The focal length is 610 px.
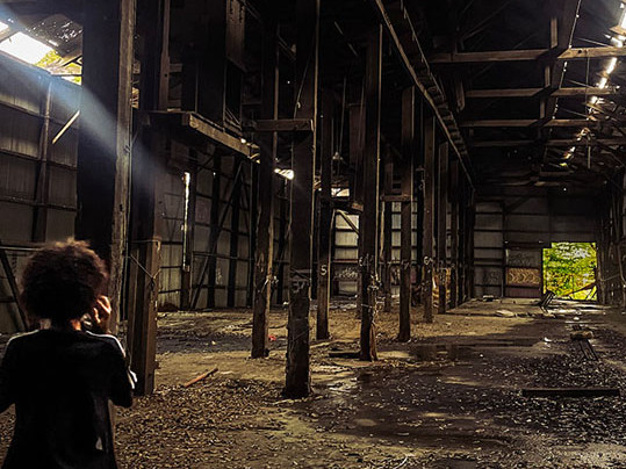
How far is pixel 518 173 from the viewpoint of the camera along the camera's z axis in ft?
86.3

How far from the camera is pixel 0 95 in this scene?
11.6 m

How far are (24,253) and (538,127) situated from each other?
13804 millimetres

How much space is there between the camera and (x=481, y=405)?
5.74 meters

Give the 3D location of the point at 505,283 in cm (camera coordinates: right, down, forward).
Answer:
(965, 247, 2991)

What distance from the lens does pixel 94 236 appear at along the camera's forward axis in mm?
3607

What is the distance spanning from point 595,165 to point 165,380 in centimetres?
2157

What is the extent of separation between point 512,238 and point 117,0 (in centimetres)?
2858

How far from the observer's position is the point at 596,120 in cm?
1683

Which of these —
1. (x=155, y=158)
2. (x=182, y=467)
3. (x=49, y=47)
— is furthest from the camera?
(x=49, y=47)

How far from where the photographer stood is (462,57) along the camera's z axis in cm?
1231

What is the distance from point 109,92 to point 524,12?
13.1 metres

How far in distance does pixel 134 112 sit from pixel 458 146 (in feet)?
50.8

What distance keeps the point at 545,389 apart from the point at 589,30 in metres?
9.53

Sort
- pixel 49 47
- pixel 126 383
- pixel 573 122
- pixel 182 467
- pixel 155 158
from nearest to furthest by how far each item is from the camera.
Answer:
1. pixel 126 383
2. pixel 182 467
3. pixel 155 158
4. pixel 49 47
5. pixel 573 122

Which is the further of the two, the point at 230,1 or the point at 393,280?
the point at 393,280

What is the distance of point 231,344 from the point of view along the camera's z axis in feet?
34.3

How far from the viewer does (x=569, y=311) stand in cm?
2042

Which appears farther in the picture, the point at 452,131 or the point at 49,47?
the point at 452,131

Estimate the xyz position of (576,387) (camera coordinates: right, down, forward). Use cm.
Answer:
(291, 168, 655)

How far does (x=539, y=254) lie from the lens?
2973cm

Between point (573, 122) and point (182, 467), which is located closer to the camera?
point (182, 467)

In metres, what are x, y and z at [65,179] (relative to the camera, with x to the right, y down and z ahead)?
(-5.19, -1.16, 13.43)
